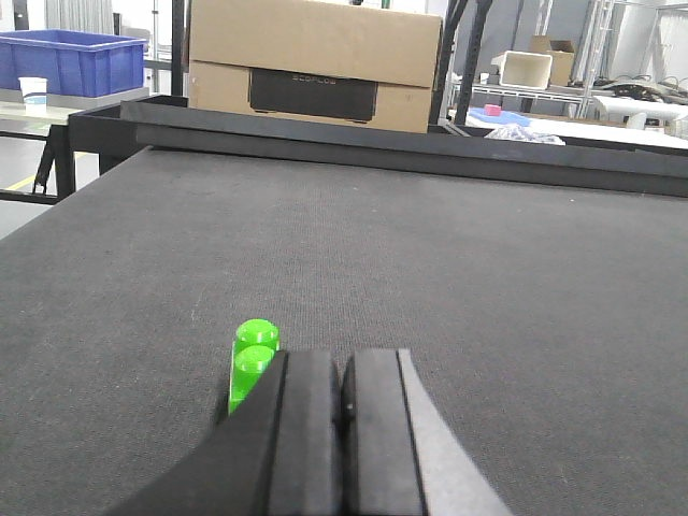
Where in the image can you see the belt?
(429, 268)

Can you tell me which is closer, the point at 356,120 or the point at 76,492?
the point at 76,492

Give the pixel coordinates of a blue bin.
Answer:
(70,61)

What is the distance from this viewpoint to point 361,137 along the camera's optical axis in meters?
1.000

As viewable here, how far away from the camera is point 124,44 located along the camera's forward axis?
165.0 centimetres

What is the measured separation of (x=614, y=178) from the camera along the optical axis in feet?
3.441

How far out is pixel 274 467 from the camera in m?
0.077

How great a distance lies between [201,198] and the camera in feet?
2.469

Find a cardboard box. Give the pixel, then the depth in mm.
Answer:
(312, 65), 984 mm

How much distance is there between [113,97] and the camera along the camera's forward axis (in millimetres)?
1605

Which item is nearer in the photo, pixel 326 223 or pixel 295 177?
pixel 326 223

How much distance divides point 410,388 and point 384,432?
0.045ft

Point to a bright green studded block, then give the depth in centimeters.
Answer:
[251, 360], 31.7 centimeters

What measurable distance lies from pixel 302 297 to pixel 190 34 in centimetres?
69.8

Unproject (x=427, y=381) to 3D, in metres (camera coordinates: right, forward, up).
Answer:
(0.071, 0.396, -0.109)

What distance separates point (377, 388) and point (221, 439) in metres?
0.028

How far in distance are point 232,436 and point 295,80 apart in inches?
38.01

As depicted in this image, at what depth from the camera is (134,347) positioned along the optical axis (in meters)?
0.400

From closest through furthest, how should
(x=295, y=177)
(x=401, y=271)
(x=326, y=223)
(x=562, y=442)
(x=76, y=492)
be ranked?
(x=76, y=492) < (x=562, y=442) < (x=401, y=271) < (x=326, y=223) < (x=295, y=177)

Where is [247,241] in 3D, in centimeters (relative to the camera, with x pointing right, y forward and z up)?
(-9.7, 62.0, -0.8)

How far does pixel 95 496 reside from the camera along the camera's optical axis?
274mm
